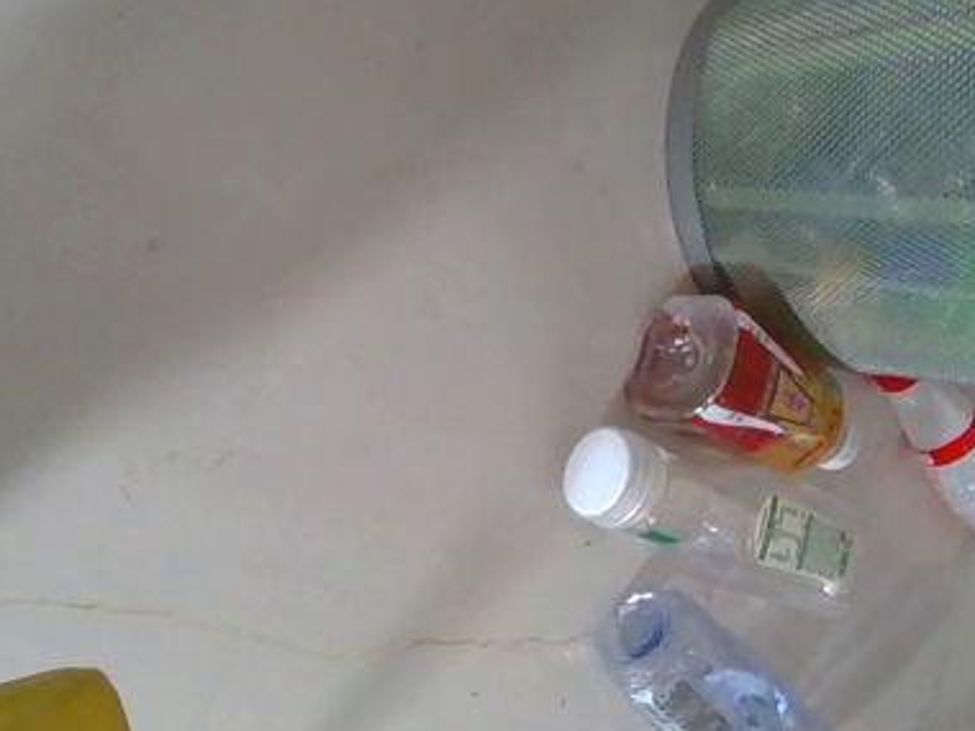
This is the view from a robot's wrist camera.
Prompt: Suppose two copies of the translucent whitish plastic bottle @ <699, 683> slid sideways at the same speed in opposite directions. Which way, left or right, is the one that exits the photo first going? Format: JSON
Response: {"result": "right"}

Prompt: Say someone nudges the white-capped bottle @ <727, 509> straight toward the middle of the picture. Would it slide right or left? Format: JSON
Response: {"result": "left"}

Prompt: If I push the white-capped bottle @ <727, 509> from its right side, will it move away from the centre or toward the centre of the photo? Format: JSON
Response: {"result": "toward the centre"}

